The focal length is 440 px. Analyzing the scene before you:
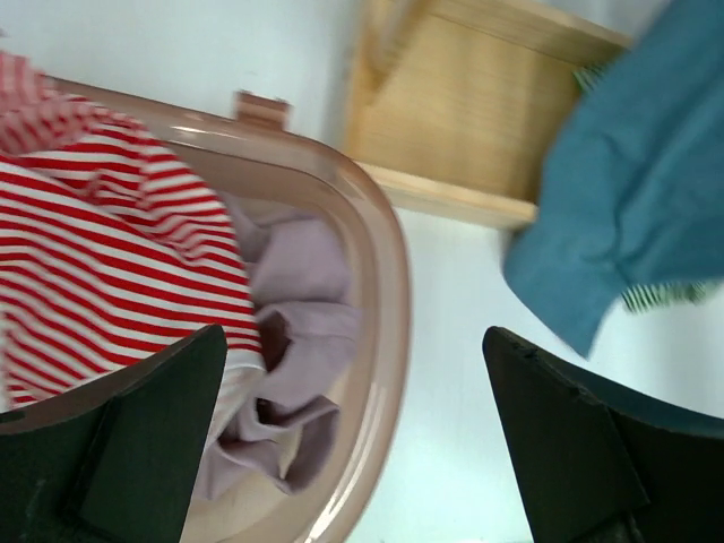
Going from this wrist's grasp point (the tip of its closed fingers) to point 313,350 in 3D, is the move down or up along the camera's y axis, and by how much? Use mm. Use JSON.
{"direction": "down", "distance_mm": 30}

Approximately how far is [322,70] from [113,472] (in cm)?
42.9

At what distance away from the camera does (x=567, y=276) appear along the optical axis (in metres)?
0.473

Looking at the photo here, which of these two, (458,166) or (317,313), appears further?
(458,166)

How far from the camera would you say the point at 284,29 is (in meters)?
0.429

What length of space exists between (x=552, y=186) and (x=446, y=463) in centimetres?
29.0

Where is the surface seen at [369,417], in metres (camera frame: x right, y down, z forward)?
(0.004, 0.101, 0.313)

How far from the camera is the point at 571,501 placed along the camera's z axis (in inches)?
3.49

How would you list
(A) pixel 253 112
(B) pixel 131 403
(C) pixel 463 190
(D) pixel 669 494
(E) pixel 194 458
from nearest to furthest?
(D) pixel 669 494 → (B) pixel 131 403 → (E) pixel 194 458 → (A) pixel 253 112 → (C) pixel 463 190

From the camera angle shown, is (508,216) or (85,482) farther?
(508,216)

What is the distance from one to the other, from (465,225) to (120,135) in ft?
1.062

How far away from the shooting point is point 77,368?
0.255m

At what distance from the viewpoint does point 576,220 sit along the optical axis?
437mm

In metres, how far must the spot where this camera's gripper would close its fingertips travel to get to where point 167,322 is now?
0.163

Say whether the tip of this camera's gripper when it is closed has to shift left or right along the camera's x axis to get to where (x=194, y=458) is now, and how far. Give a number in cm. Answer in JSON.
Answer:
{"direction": "left", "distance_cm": 4.4}

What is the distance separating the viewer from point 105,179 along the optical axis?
254 mm

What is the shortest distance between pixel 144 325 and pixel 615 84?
0.444 meters

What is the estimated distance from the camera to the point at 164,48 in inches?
15.56

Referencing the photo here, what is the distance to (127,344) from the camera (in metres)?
0.258

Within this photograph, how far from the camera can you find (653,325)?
1.701ft

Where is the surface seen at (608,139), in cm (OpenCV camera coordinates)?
(23.7, -13.2, 42.4)

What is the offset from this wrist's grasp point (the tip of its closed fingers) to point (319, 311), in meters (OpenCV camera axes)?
(-0.028, 0.005, 0.152)

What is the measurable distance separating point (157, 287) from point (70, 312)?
4.9cm

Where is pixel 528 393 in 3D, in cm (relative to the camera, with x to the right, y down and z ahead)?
(4.2, 3.0, 11.1)

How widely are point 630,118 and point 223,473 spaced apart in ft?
1.528

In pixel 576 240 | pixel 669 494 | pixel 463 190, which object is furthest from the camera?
pixel 576 240

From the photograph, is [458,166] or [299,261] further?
[458,166]
